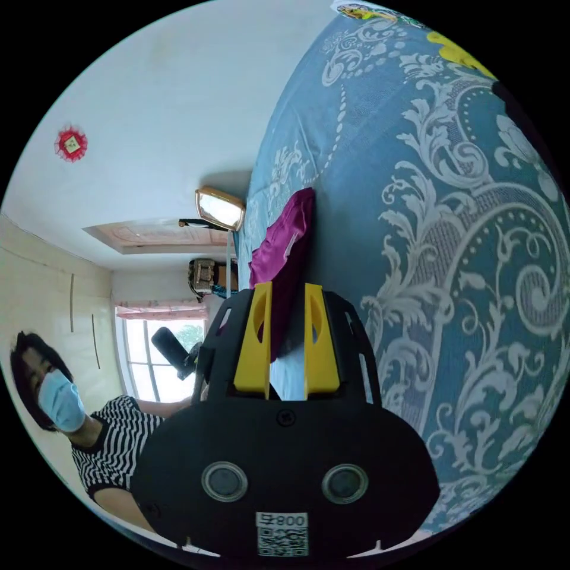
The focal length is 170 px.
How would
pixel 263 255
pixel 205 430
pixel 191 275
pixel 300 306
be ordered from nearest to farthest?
pixel 205 430 → pixel 300 306 → pixel 263 255 → pixel 191 275

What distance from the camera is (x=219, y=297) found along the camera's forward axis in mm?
3512

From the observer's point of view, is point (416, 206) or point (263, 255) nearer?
point (416, 206)

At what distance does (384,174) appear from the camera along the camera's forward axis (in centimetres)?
12.4

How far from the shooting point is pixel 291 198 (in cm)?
26.5

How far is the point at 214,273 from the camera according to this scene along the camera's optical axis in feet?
9.202

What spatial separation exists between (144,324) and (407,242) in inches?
185.49

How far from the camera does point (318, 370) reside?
66mm

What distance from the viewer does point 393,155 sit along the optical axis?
0.107 metres

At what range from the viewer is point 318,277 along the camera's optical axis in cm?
25.3

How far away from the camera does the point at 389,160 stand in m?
0.114

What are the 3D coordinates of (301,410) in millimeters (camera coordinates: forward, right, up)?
(47, 4, -40)

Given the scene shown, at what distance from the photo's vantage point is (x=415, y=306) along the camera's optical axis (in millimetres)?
109

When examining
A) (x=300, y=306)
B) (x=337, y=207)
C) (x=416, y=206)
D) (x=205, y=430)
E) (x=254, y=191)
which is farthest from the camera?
(x=254, y=191)

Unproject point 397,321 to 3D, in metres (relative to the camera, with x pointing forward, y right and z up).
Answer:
(0.126, 0.096, -0.027)

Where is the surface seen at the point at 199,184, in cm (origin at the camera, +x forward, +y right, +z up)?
(91.5, -60.1, 71.7)

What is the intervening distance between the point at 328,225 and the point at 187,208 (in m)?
1.458

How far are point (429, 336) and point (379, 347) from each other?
0.180 feet

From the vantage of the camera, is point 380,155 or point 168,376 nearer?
point 380,155

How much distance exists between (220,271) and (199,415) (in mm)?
3107

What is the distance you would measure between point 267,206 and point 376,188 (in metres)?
0.488

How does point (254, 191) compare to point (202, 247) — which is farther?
point (202, 247)

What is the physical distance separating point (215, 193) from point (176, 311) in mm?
3173
